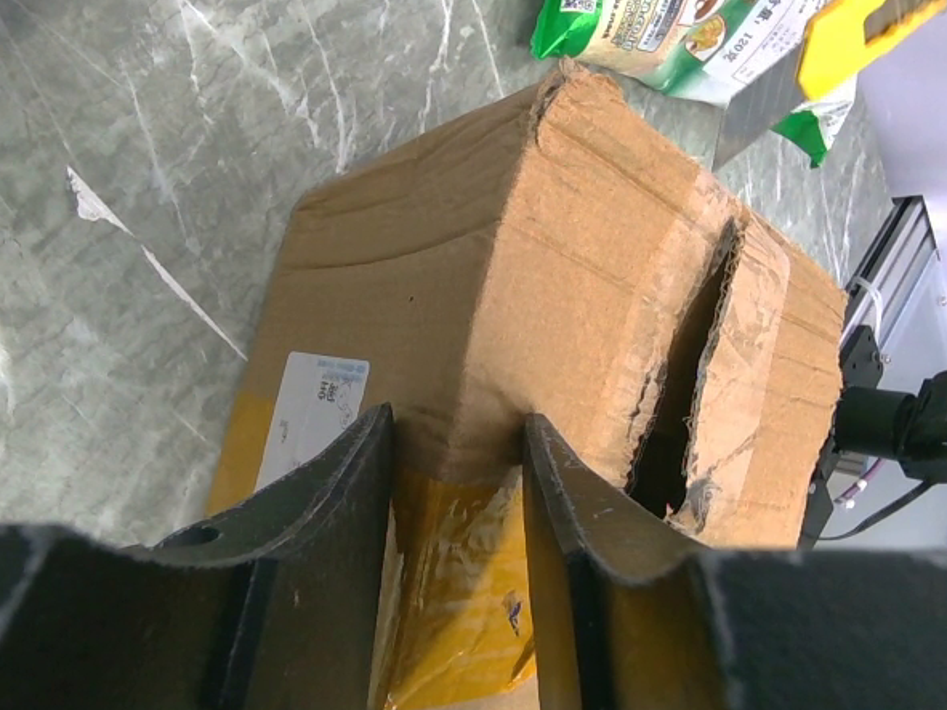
Along the approach axis only, how far from the fingertips to the yellow utility knife, in inches? Digits only.
3.4
From the tips of the fingers, how far forward along the approach axis is the label seen at (x=321, y=393), in inches? Digits only.
1.1
Determine whether the gripper is lined up with the yellow utility knife to a tolerance of 2 inches. Reply YES or NO.
NO
In order to align with the label seen at (x=321, y=393), should the arm translate left or right?
left
